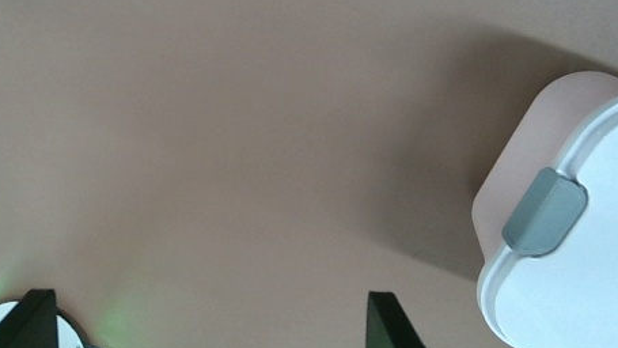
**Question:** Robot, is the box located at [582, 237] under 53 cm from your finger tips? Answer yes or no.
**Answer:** yes

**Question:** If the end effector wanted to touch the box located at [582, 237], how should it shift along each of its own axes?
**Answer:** right: 25.1 cm, down: 4.0 cm, forward: 20.7 cm

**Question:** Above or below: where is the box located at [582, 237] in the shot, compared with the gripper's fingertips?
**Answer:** above

